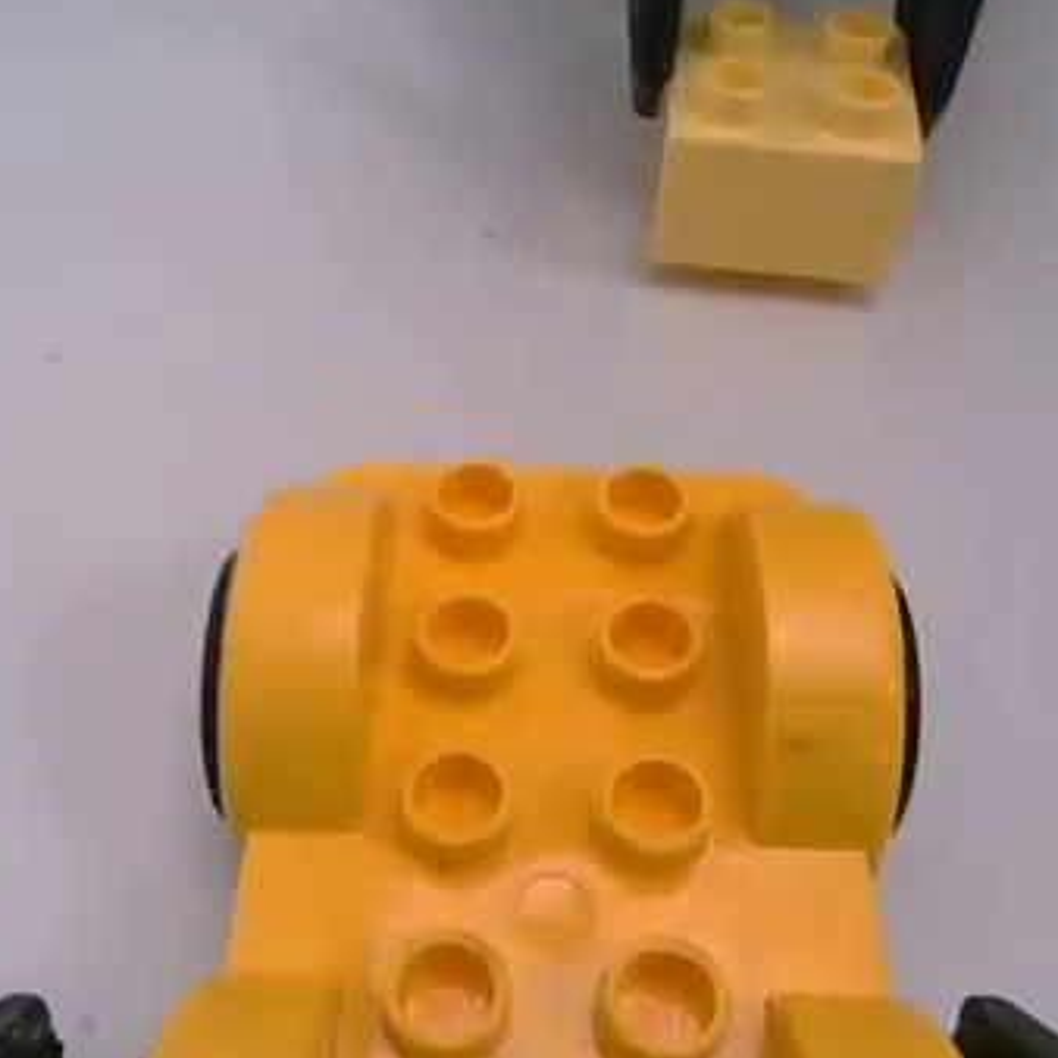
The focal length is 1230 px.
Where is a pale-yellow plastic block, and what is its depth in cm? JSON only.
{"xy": [793, 129], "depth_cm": 15.5}
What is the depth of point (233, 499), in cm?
14.9
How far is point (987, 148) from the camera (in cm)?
19.4
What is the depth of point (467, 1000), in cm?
9.3
